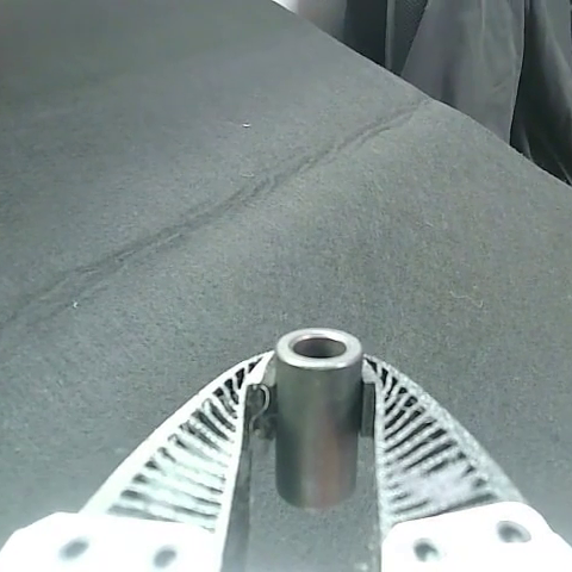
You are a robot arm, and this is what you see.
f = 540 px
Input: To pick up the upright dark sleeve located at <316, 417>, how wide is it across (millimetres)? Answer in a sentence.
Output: The width across the upright dark sleeve located at <316, 417> works out to 21 mm.
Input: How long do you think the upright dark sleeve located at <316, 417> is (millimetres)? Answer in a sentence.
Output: The estimate for the length of the upright dark sleeve located at <316, 417> is 42 mm.
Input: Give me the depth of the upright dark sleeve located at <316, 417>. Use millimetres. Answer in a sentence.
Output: The depth of the upright dark sleeve located at <316, 417> is 120 mm.
